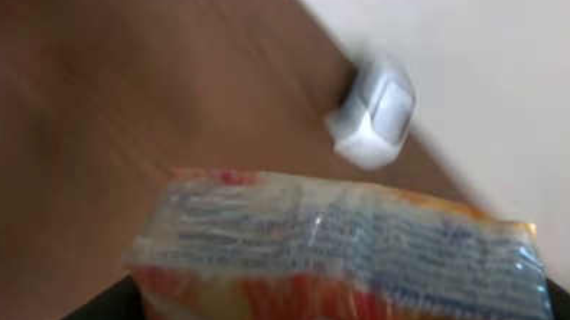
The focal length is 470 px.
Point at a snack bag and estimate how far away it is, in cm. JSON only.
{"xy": [308, 274], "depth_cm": 6.5}
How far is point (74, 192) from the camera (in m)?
0.407
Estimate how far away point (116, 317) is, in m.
0.069
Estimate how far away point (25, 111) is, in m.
0.394
